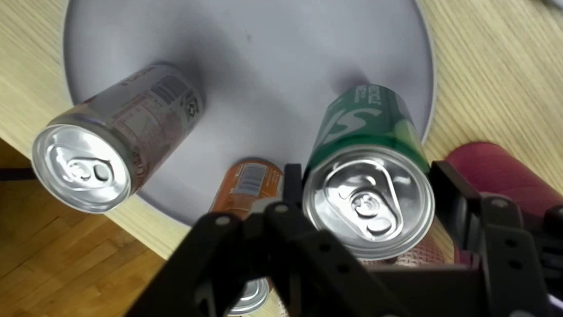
What's the span of the silver Coke can @ [137, 122] along its longest direction? No need to be exact. Answer: ~11 cm.
How wide do my fingers need to spread to hold the silver Coke can @ [137, 122]? No need to be exact. Answer: ~5 cm.
